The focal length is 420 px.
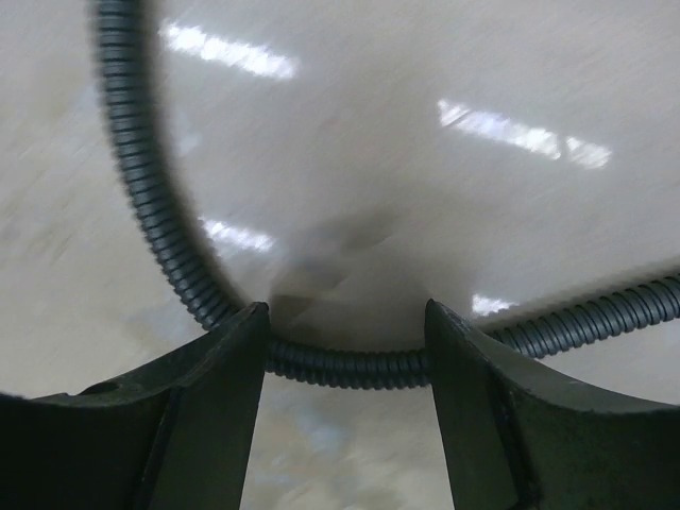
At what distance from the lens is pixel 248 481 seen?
18.5 cm

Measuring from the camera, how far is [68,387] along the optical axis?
0.18 meters

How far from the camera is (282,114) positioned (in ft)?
0.44

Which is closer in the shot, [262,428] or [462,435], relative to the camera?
[462,435]

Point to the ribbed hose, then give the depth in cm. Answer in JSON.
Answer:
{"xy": [345, 366], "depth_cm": 15.4}

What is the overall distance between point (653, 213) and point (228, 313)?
0.15 meters

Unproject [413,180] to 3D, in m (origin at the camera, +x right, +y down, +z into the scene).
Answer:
(0.021, -0.027, 0.137)

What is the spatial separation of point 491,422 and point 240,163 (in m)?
0.11

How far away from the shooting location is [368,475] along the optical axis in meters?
0.18

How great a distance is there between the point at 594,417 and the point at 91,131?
0.16 metres

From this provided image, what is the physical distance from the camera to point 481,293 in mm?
147

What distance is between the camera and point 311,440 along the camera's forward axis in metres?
0.17

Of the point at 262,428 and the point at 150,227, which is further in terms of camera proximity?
the point at 262,428

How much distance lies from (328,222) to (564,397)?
0.09 m

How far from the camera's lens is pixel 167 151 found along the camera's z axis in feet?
0.46

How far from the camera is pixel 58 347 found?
0.17 meters

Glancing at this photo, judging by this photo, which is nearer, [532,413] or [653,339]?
[532,413]

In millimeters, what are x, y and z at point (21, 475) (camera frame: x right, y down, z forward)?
(-33, 22, 42)
